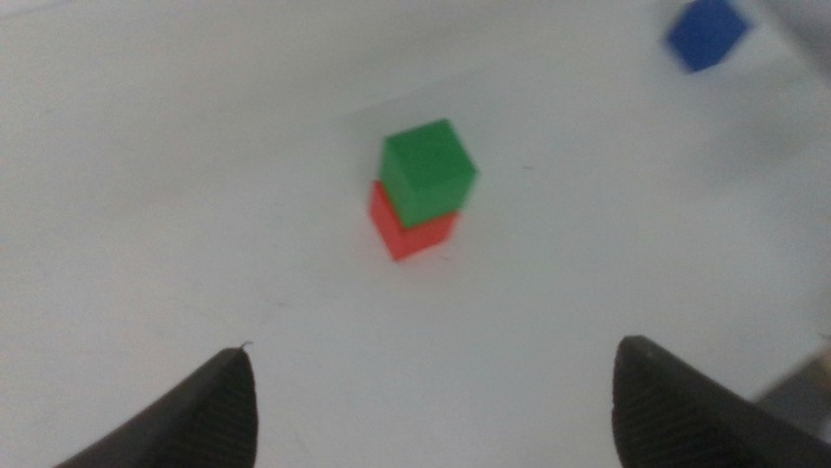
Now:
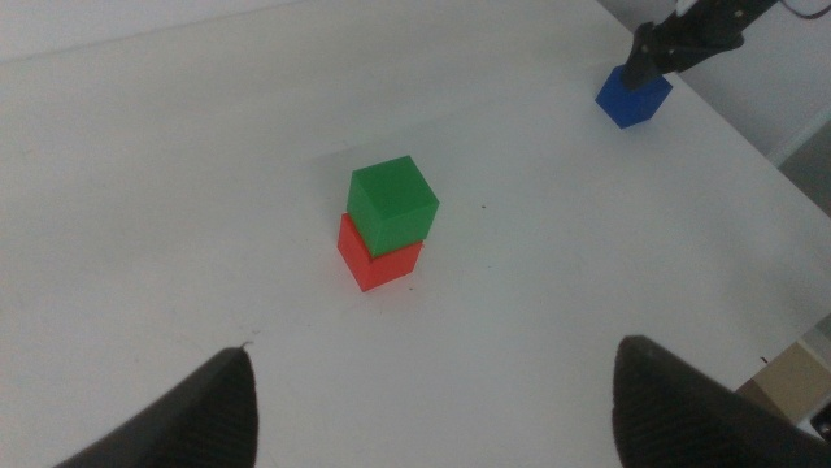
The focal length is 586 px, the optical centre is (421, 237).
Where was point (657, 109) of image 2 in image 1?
[730, 49]
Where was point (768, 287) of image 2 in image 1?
out of view
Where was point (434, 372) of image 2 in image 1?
[469, 350]
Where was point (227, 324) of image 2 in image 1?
[253, 295]
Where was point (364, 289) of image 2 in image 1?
[396, 259]
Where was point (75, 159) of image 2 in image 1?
[96, 115]
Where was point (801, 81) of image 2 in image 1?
out of view
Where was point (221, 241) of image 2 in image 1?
[246, 205]
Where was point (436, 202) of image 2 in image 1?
[473, 170]
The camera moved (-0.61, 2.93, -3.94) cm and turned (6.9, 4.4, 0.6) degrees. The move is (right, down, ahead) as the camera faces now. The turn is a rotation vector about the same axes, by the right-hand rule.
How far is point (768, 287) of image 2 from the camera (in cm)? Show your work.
In image 1: out of view, so can't triangulate
Depth ≈ 56.8 cm
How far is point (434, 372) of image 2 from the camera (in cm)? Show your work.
In image 1: (469, 350)
Lens distortion: small
With the camera's turn undone = (469, 350) rotated by (-6.9, -4.4, -0.6) degrees = (426, 425)
Shift in y = 425 - 372 = 53 px
Pixels from centre = 425 - 237 = 188 px
Depth = (focal length · move down - pixels from centre · move ahead) / shift = (586 · 2.93 - 188 · (-3.94)) / 53 = (1716.98 - (-740.72)) / 53 = 2457.7 / 53 = 46.4 cm
